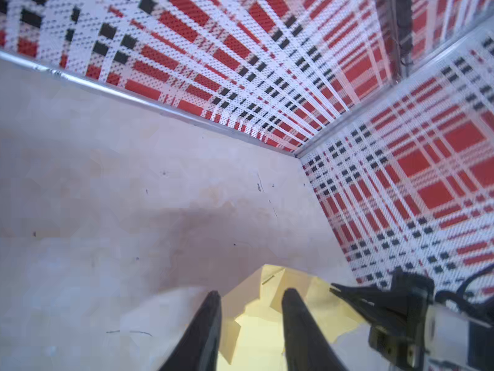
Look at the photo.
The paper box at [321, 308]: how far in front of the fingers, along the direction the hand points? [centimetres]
Approx. 9.8 centimetres.
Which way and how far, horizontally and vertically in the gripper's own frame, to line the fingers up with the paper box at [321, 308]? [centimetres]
It's 8.4 centimetres right and 14.9 centimetres down.
